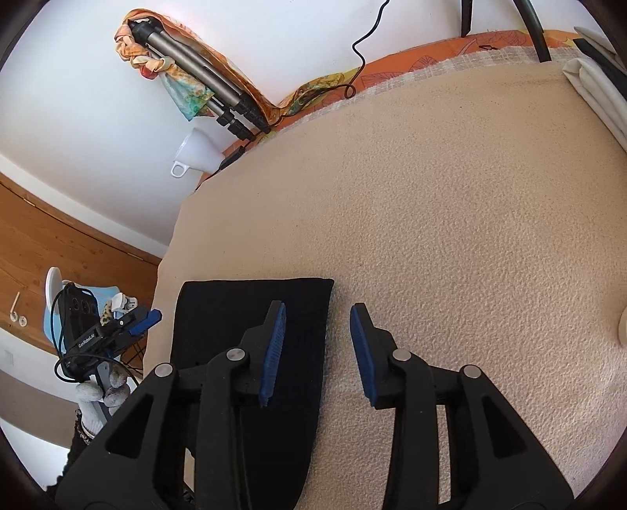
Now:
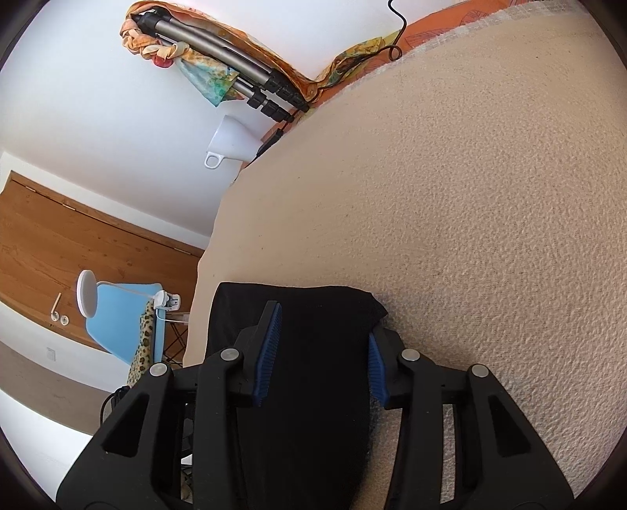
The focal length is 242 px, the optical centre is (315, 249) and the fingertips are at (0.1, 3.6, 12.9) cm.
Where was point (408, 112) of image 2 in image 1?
[351, 147]
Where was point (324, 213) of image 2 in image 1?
[279, 224]
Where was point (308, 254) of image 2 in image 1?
[265, 256]
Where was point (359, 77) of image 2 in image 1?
[317, 109]
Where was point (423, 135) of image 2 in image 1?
[358, 168]
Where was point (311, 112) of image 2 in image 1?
[272, 135]
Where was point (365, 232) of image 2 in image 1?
[310, 238]
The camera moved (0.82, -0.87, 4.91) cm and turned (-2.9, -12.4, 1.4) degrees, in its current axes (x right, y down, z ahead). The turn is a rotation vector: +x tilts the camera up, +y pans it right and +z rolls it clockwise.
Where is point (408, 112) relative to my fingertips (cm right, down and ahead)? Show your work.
In image 1: (351, 147)
Lens distortion: too large to triangulate
Estimated depth ≈ 13.5 cm
Right of the camera ≈ 6.3 cm
Down from the camera ≈ -9.2 cm
From the fingertips = (right, down, depth) - fingertips = (6.3, -9.2, 13.5) - (0.1, 3.6, 12.9) = (6.2, -12.8, 0.6) cm
Between the fingers? no
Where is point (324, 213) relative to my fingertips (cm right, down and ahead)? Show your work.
In image 1: (279, 224)
Lens distortion: small
Without the rotation = (279, 224) rotated by (2.9, 12.4, -1.4) degrees = (331, 212)
Shift in x = 331 - 324 = 7 px, too small to triangulate
Estimated depth ≈ 17.6 cm
Right of the camera = (x - centre x) × depth / focal length = (324 - 315) × 17.6 / 242 = 0.7 cm
Down from the camera = (y - centre y) × depth / focal length = (213 - 249) × 17.6 / 242 = -2.6 cm
From the fingertips = (right, down, depth) - fingertips = (0.7, -2.6, 17.6) - (0.1, 3.6, 12.9) = (0.6, -6.2, 4.7) cm
Between the fingers? no
